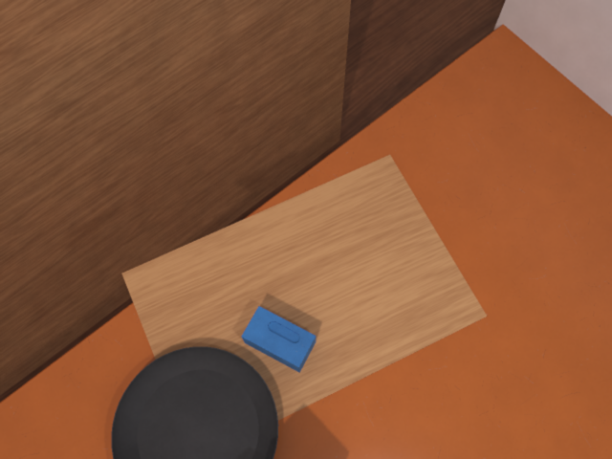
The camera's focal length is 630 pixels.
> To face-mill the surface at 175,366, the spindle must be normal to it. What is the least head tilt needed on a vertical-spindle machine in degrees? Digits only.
36
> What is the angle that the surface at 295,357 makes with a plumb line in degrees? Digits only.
89
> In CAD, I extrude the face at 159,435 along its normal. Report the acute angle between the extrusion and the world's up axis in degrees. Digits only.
0
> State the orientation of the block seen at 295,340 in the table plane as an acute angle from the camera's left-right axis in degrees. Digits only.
28
